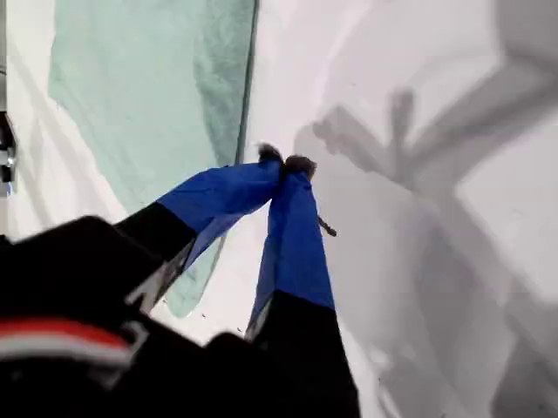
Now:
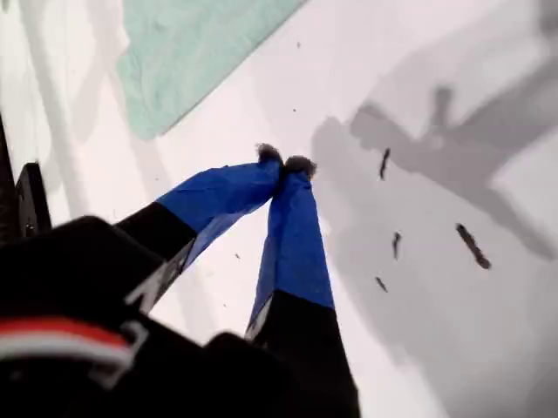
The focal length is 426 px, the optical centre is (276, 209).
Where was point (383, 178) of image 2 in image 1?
hidden
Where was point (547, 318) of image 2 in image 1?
[358, 226]
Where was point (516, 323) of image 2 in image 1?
[345, 241]
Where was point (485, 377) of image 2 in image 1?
[346, 297]
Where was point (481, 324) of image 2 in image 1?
[329, 255]
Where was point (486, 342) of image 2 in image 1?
[337, 268]
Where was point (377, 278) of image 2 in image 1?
hidden
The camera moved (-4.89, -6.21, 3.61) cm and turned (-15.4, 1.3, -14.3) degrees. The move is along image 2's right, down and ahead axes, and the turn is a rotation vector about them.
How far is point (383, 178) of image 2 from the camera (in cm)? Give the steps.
Same point in image 1: hidden, so can't triangulate
Depth ≈ 16.3 cm
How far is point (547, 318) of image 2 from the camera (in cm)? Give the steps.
Same point in image 1: (358, 226)
Lens distortion: small
Without the rotation = (358, 226) rotated by (15.4, -1.3, 14.3) degrees = (357, 130)
Shift in x = 357 - 547 = -190 px
Pixels from centre = 357 - 276 = 81 px
Depth = (focal length × move right - pixels from centre × move ahead) / shift = (426 × (-4.89) - 81 × 3.61) / (-190) = (-2083.14 - 292.41) / (-190) = -2375.55 / (-190) = 12.5 cm
